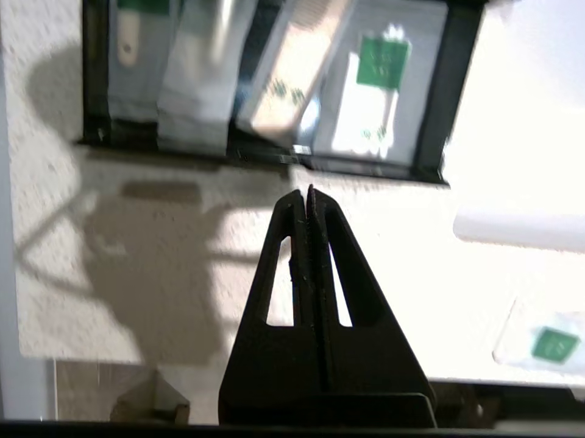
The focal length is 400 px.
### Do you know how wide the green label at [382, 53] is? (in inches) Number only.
1.1

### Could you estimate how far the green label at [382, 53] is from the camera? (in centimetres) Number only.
23.5

